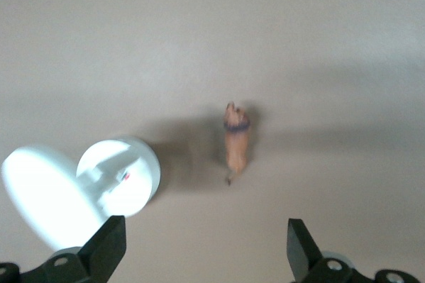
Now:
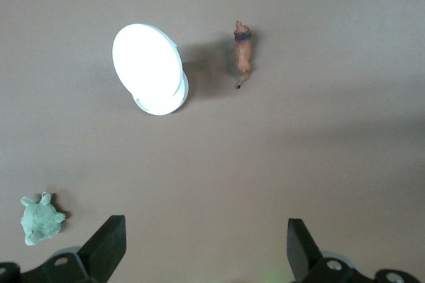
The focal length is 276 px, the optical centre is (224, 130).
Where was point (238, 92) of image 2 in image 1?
[228, 188]
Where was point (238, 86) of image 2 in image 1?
[229, 181]
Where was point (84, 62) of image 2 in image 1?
[21, 131]
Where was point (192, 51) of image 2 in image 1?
[167, 128]
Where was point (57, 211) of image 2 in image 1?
out of view
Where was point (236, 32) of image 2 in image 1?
[226, 122]
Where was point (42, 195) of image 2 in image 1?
out of view
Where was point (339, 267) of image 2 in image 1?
on the gripper
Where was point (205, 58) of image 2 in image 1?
[184, 139]
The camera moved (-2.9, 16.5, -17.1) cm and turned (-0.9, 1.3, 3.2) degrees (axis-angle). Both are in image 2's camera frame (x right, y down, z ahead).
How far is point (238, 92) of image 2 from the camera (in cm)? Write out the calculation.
Same point in image 1: (228, 188)
Lens distortion: small
Corrected for the turn = (228, 188) rotated by (0.9, -1.3, -3.2) degrees = (225, 183)
Disparity in y = 183 - 92 = 91 px
Pixels from centre = 183 - 130 = 53 px
Depth = (focal length * move down - pixels from centre * move ahead) / disparity = (276 * 16.5 - 53 * (-17.1)) / 91 = (4554 - (-906.3)) / 91 = 5460.3 / 91 = 60.0 cm
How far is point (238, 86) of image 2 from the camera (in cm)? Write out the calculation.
Same point in image 1: (229, 181)
Lens distortion: small
Corrected for the turn = (229, 181) rotated by (0.9, -1.3, -3.2) degrees = (225, 176)
Disparity in y = 176 - 86 = 90 px
Pixels from centre = 176 - 130 = 46 px
Depth = (focal length * move down - pixels from centre * move ahead) / disparity = (276 * 16.5 - 46 * (-17.1)) / 90 = (4554 - (-786.6)) / 90 = 5340.6 / 90 = 59.3 cm
